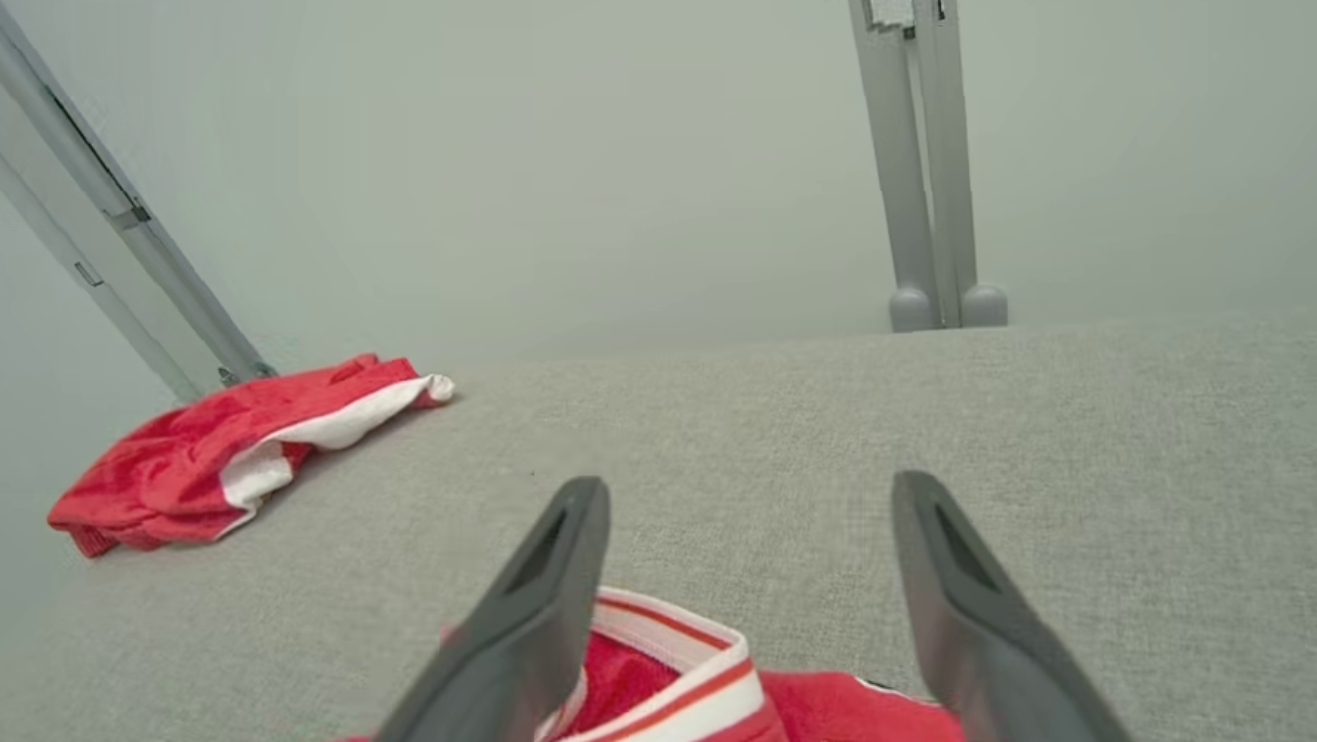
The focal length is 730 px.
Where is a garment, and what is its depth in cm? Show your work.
Location: (181, 482)
Edge pixels: (75, 544), (380, 361)
Span in the image = √((380 - 75)² + (544 - 361)²) = 356 px
Real span ≈ 24.0 cm
Depth = focal length · real span / span in the image = 730 · 24.0 / 356 = 49.2 cm
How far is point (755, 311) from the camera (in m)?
0.782
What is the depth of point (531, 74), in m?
0.688
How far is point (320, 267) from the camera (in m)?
0.955
